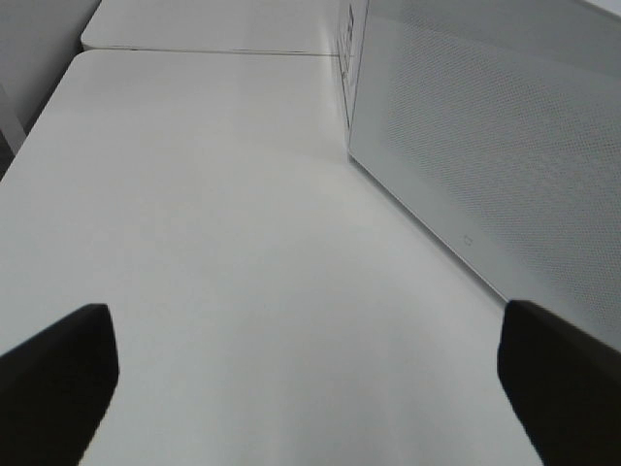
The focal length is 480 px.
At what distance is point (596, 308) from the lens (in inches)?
12.69

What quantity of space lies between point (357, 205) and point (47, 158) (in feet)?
1.107

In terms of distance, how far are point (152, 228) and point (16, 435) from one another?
388mm

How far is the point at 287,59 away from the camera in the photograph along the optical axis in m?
0.669

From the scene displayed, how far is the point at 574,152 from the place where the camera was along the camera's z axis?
29.8 centimetres

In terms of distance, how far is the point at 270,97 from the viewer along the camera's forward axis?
0.607m

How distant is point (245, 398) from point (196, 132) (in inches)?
12.60

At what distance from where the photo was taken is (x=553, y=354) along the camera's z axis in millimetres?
99

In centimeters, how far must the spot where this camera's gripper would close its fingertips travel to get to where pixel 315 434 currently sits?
24.2

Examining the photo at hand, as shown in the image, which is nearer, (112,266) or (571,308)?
(571,308)

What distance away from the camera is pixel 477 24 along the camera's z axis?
1.066 feet

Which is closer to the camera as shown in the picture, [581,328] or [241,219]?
[581,328]

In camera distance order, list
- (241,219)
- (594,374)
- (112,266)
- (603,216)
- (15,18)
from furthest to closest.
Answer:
(15,18), (241,219), (112,266), (603,216), (594,374)

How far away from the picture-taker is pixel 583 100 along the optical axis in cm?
28.2

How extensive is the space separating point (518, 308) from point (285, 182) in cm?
40.2

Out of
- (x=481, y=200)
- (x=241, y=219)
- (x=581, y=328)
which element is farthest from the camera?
(x=241, y=219)

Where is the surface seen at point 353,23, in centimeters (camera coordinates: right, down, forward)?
(4.7, -19.6, 50.3)

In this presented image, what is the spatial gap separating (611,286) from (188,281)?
1.038 ft

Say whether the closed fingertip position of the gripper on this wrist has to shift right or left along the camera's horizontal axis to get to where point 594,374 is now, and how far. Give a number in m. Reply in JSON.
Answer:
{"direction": "right", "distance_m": 0.051}

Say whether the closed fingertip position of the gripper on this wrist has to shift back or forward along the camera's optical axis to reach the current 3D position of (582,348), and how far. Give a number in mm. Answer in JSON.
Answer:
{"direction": "back", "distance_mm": 28}

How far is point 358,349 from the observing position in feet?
1.233

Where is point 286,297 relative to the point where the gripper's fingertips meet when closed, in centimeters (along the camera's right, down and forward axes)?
(-1.9, 4.1, 28.6)

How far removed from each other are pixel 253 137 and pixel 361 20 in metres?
0.181

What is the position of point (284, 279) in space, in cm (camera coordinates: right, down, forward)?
(-2.1, 5.9, 42.0)

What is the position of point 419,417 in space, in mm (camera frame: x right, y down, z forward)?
(78, 146, 341)

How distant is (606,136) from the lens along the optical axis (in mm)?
278

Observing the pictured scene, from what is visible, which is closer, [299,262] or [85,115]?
[299,262]
